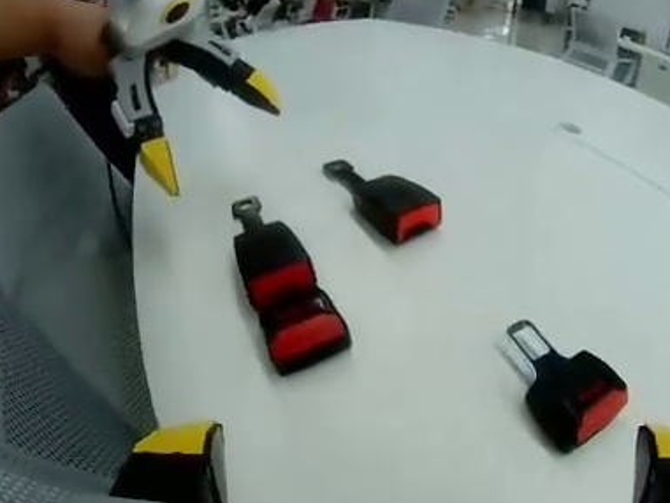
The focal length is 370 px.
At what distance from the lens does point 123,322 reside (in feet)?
0.899

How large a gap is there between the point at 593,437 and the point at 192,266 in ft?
1.078

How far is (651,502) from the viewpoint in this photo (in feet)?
0.156

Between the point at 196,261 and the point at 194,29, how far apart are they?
0.205 m

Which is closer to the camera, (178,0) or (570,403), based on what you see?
(570,403)

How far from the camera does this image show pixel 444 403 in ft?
0.643

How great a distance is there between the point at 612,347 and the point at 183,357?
1.001 ft

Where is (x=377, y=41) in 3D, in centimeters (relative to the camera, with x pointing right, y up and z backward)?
(10.4, 68.5, -107.6)

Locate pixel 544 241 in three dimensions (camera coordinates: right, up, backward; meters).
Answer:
(0.189, 0.011, -0.303)

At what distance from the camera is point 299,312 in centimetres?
22.4

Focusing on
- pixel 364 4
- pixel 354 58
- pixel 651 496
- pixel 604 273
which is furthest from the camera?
pixel 364 4

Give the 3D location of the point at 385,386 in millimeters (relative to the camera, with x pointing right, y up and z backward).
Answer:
(28, -80, -210)

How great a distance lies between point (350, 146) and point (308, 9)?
5.067 meters

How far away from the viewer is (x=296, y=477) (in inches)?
6.72

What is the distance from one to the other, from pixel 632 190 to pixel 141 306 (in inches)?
22.93

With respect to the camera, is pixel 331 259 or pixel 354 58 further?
pixel 354 58

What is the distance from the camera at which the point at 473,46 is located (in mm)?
986

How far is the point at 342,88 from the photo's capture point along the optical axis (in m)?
0.654

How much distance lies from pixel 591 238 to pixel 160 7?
44.1 centimetres

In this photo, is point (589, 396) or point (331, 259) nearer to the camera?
point (589, 396)

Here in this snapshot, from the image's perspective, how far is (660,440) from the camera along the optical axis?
2.39 inches

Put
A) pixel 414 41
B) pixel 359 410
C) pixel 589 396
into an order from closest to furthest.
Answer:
pixel 589 396
pixel 359 410
pixel 414 41

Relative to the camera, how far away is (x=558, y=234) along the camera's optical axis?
31.0cm
